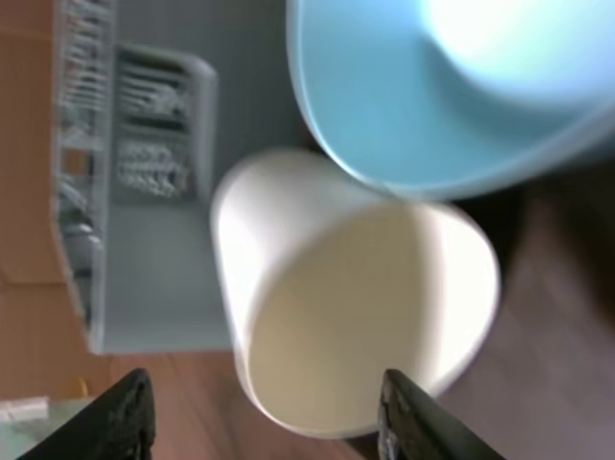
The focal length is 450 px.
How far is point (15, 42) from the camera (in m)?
0.647
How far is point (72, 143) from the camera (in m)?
0.598
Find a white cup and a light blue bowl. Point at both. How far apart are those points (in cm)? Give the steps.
White cup: at (312, 302), depth ≈ 11.4 cm
Light blue bowl: at (428, 139), depth ≈ 12.2 cm
Difference across the image ≈ 5.4 cm
Depth difference = 12.2 − 11.4 = 0.8 cm
Distance = √(difference across the image² + depth difference²) = √(5.4² + 0.8²) = 5.5 cm
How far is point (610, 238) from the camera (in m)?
0.104
